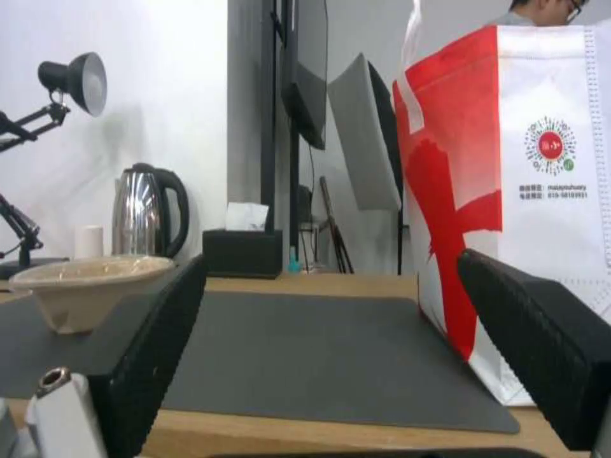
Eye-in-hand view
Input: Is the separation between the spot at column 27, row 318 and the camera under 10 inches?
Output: Nope.
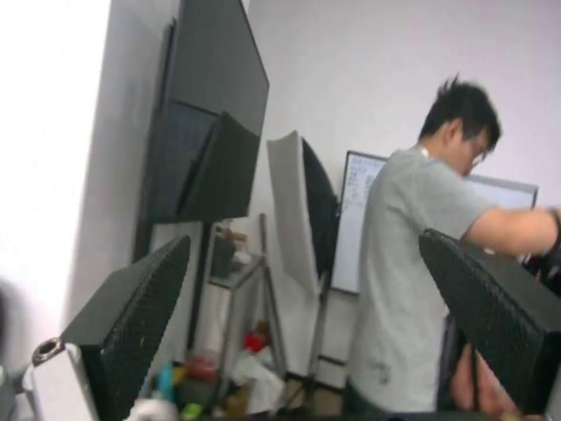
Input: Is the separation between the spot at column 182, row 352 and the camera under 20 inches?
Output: Nope.
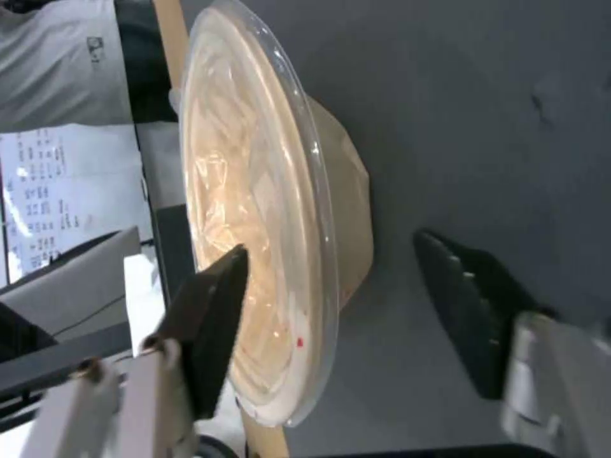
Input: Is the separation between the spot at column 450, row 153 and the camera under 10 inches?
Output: Yep.
